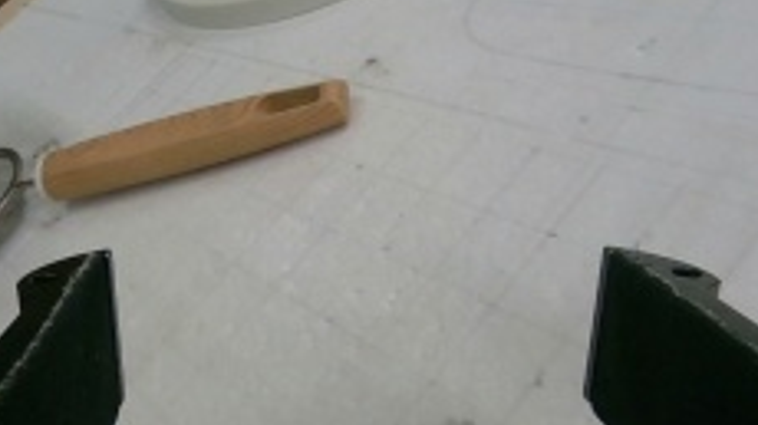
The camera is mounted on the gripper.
> To pick up the wooden handle, how wide is it across?
2.0 centimetres
> distance from camera to the wooden handle?
[A] 14.6 centimetres
[B] 24.8 centimetres
[B] 24.8 centimetres
